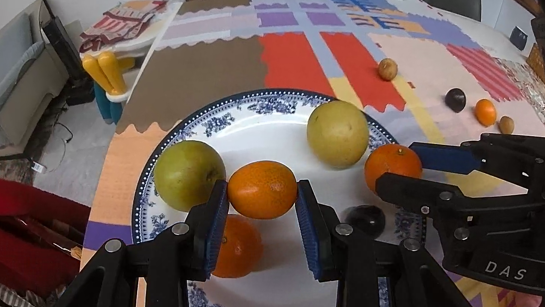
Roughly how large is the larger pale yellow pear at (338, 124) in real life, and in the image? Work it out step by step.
Physical size ≈ 5.0 cm
Edges: (338, 99), (338, 169)
Size in pixels = 169 - 99 = 70 px
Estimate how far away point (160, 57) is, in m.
0.306
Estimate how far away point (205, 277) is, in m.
0.064
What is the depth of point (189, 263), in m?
0.065
